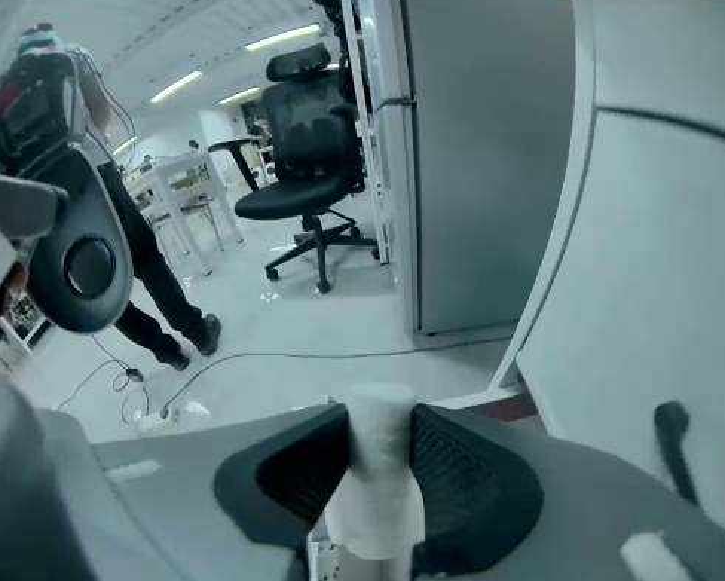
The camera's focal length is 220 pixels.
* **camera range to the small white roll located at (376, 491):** 3.7 inches
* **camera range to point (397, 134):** 14.6 inches
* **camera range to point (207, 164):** 56.8 inches
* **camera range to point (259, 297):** 44.5 inches
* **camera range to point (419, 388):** 24.3 inches
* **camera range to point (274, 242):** 65.9 inches
